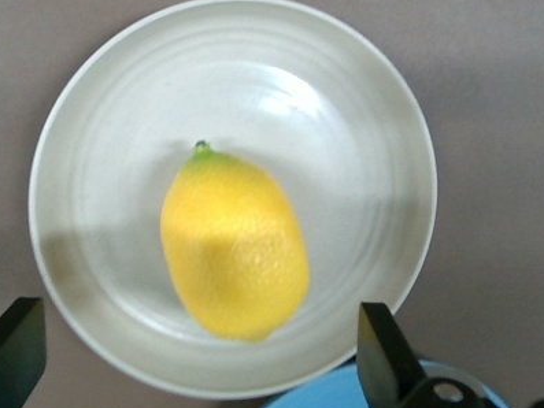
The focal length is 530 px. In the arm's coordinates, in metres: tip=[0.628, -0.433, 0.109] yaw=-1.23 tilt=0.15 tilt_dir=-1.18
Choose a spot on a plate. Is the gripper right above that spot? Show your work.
Plate: pixel (340, 95)
Spot straight below the gripper: (190, 268)
Offset right in the image ≈ 0.077 m
Offset up in the image ≈ 0.068 m
Image right, in the arm's axes = (cos(yaw), sin(yaw)) = (cos(-1.23), sin(-1.23)) = (0.334, -0.942)
Image up, in the arm's axes = (-sin(yaw), cos(yaw)) = (0.942, 0.334)
Move = offset right × image right + offset up × image up = 0.077 × (0.334, -0.942) + 0.068 × (0.942, 0.334) = (0.090, -0.050) m
Goal = tip + move = (0.628, -0.433) + (0.090, -0.050) = (0.718, -0.483) m
Distance to move = √(0.090² + (-0.050)²) = 0.103 m
Lined up (within 0.02 m)? 0.103 ≥ 0.02, so no
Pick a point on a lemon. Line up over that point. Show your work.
Lemon: pixel (235, 244)
Spot straight below the gripper: (190, 268)
Offset right in the image ≈ 0.018 m
Offset up in the image ≈ 0.011 m
Image right, in the arm's axes = (cos(yaw), sin(yaw)) = (cos(-1.23), sin(-1.23)) = (0.334, -0.942)
Image up, in the arm's axes = (-sin(yaw), cos(yaw)) = (0.942, 0.334)
Move = offset right × image right + offset up × image up = 0.018 × (0.334, -0.942) + 0.011 × (0.942, 0.334) = (0.016, -0.013) m
Goal = tip + move = (0.628, -0.433) + (0.016, -0.013) = (0.644, -0.446) m
Distance to move = √(0.016² + (-0.013)²) = 0.021 m
Lined up before the move (within 0.02 m)? 0.021 ≥ 0.02, so no
